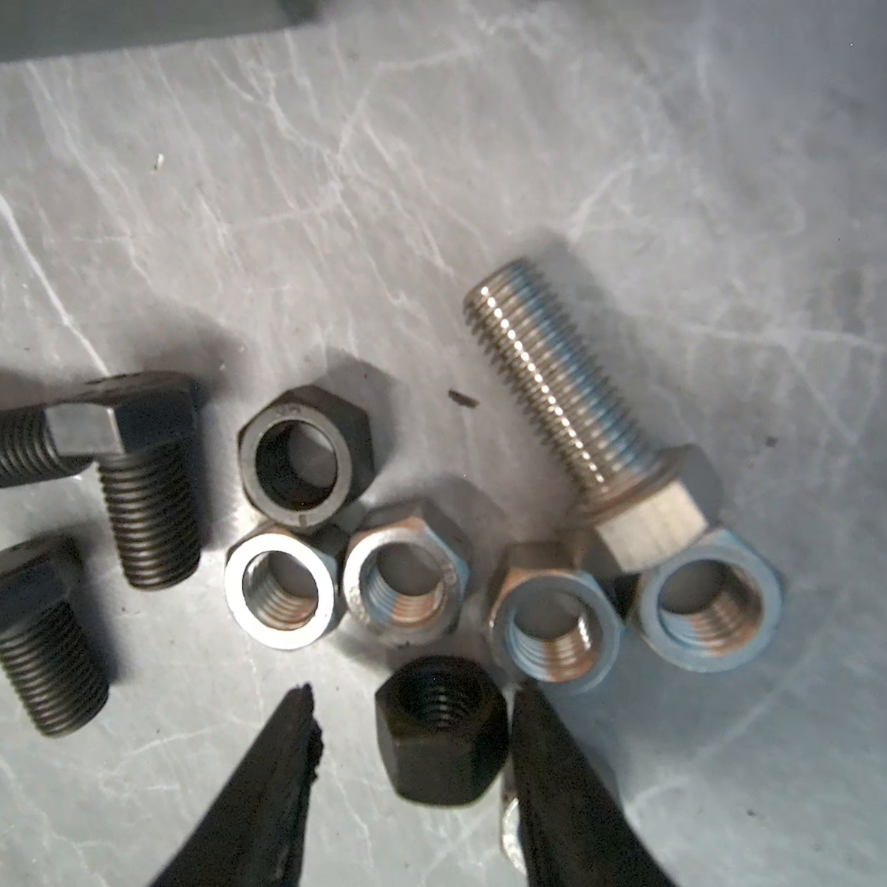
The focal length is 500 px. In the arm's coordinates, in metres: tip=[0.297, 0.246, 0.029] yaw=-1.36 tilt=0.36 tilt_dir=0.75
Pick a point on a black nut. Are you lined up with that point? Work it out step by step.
Black nut: at (440, 741)
Going straight down, the gripper lands at: (405, 713)
Offset right in the picture ≈ 0.007 m
Offset up in the picture ≈ 0.000 m
Picture right, in the arm's axes = (cos(yaw), sin(yaw)) = (cos(-1.36), sin(-1.36)) = (0.209, -0.978)
Picture up, in the arm's axes = (-sin(yaw), cos(yaw)) = (0.978, 0.209)
Move = offset right · picture right + offset up · picture up = 0.007 · (0.209, -0.978) + 0.000 · (0.978, 0.209) = (0.001, -0.007) m
Target = tip + move = (0.297, 0.246) + (0.001, -0.007) = (0.298, 0.239) m
Length of the move = √(0.001² + (-0.007)²) = 0.007 m
Lined up (within 0.02 m)? 0.007 < 0.02, so yes
